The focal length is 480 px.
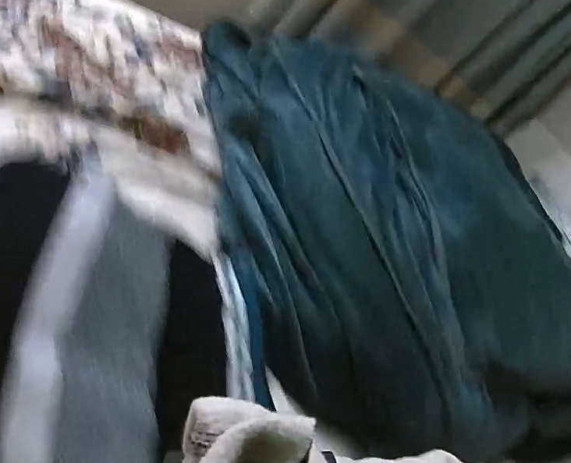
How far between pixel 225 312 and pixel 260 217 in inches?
10.13

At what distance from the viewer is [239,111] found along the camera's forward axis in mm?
800

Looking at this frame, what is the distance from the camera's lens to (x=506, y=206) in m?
0.743

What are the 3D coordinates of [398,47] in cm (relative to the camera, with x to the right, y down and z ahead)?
(32.4, -53.9, 128.8)

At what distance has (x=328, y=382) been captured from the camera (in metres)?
0.536

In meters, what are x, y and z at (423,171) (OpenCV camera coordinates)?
(0.223, -0.103, 0.761)

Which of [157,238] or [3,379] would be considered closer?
[3,379]

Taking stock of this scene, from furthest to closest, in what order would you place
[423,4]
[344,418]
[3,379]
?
[423,4]
[344,418]
[3,379]

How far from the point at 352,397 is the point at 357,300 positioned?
11.6 cm

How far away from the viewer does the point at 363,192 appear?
0.687m

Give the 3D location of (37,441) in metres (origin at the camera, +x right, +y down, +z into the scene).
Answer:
(-0.141, 0.114, 0.227)

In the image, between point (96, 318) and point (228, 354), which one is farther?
point (228, 354)

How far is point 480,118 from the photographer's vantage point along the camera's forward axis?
142.2 cm

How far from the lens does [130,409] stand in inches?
11.08

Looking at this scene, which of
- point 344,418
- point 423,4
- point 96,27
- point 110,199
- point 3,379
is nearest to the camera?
point 3,379

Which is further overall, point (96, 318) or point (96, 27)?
point (96, 27)

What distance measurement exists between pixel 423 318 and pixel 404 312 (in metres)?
0.026

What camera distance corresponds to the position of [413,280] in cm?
59.3

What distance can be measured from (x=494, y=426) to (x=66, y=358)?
539 mm

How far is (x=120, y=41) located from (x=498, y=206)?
0.724m

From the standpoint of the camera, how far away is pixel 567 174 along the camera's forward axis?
3.933 feet

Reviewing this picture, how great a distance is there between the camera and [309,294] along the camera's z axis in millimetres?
576

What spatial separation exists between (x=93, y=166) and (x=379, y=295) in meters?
0.388
